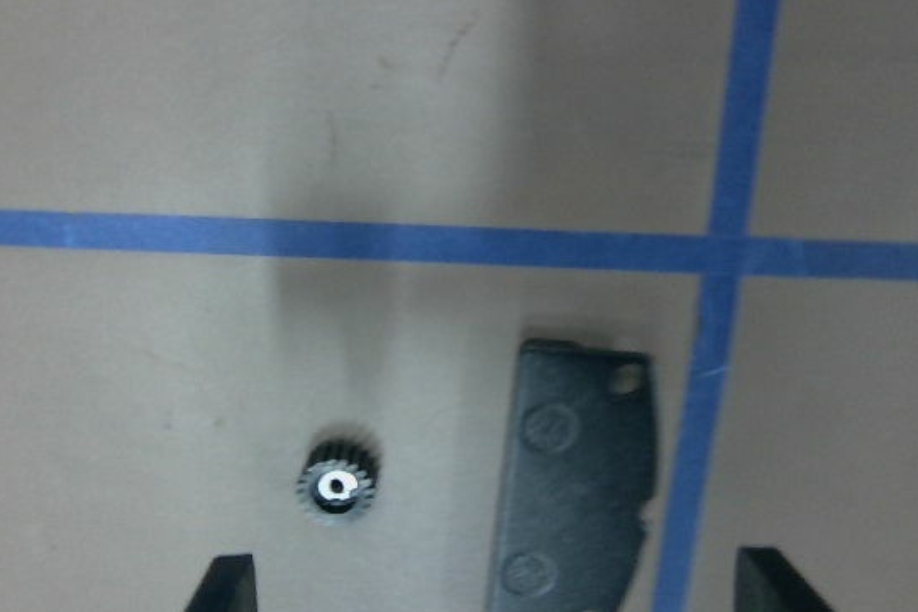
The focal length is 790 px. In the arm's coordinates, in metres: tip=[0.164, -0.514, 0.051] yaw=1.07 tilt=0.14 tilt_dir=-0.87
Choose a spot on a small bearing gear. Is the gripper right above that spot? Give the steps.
Small bearing gear: pixel (336, 485)
Going straight down, the gripper lands at: (486, 439)
Offset right in the picture ≈ -0.042 m
Offset up in the picture ≈ -0.011 m
Picture right, in the arm's axes = (cos(yaw), sin(yaw)) = (cos(1.07), sin(1.07)) = (0.480, 0.877)
Picture up, in the arm's axes = (-sin(yaw), cos(yaw)) = (-0.877, 0.480)
Move = offset right × picture right + offset up × picture up = -0.042 × (0.480, 0.877) + (-0.011) × (-0.877, 0.480) = (-0.011, -0.042) m
Target = tip + move = (0.164, -0.514) + (-0.011, -0.042) = (0.153, -0.556) m
Distance to move = √((-0.011)² + (-0.042)²) = 0.043 m
Lined up (within 0.02 m)? 0.043 ≥ 0.02, so no
